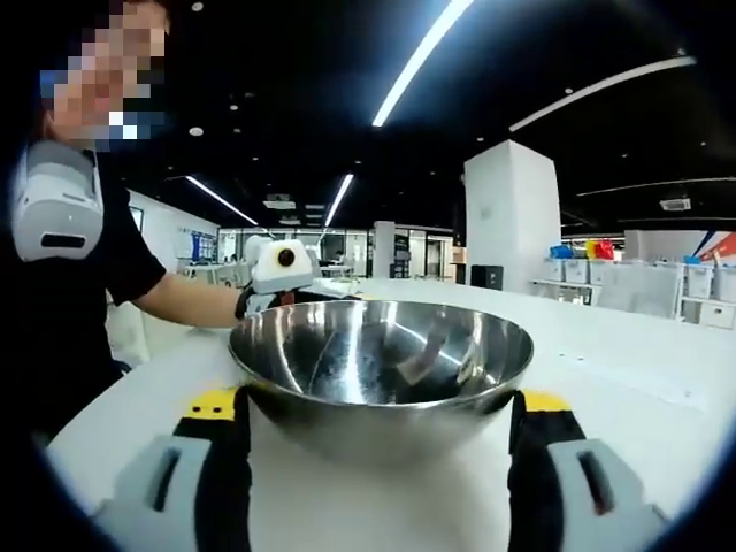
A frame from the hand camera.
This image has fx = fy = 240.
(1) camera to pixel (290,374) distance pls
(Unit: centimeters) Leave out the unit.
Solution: 16.7
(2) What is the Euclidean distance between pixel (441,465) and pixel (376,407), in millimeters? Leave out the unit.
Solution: 113
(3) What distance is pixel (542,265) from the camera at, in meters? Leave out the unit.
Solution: 2.256
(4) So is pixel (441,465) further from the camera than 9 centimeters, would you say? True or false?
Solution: True.
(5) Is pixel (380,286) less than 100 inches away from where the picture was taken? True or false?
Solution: True.
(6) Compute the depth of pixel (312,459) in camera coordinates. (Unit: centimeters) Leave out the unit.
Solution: 12.8
